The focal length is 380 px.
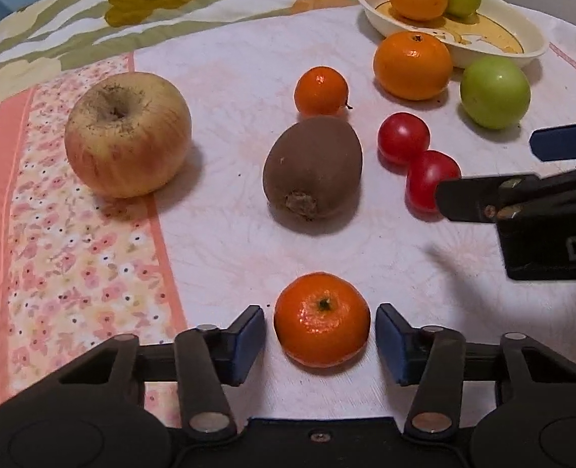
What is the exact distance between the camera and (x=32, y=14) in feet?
2.64

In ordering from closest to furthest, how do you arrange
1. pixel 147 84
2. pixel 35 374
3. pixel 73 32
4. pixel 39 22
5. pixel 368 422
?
1. pixel 368 422
2. pixel 35 374
3. pixel 147 84
4. pixel 73 32
5. pixel 39 22

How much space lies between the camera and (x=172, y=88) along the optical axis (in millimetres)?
189

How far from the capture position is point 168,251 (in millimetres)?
192

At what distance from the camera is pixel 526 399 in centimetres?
6.0

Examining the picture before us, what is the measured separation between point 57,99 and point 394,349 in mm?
338

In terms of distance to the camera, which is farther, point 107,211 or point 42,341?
point 107,211

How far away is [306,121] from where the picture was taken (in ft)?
0.65

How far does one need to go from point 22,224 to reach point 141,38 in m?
0.64

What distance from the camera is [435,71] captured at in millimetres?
230

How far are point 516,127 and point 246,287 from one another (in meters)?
0.23

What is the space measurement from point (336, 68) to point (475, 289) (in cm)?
20.3

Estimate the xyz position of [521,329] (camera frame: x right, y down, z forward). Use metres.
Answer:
(0.114, 0.048, 0.155)

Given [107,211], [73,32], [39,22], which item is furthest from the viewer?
[39,22]

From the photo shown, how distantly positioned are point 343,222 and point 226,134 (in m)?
0.10

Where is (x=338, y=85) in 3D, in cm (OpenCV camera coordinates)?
(3.0, -9.3, 22.2)

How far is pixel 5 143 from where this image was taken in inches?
9.84

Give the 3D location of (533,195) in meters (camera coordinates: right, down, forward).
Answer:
(0.070, -0.011, 0.091)

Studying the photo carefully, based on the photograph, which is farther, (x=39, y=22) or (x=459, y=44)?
(x=39, y=22)

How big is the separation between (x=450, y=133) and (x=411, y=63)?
0.06m

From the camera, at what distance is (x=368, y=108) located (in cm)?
25.1

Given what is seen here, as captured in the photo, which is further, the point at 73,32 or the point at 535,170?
the point at 73,32

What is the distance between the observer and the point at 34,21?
0.79m
